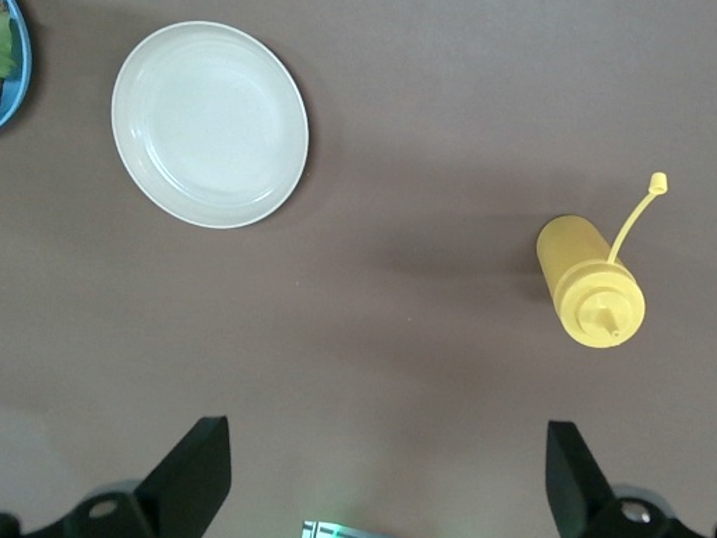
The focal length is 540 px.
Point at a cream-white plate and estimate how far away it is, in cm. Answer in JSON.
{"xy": [208, 116], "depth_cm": 54.3}
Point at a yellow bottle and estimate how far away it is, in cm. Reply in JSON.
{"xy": [597, 296], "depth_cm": 38.9}
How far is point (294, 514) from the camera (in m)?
0.69
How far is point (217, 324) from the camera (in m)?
0.61
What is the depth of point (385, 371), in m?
0.61
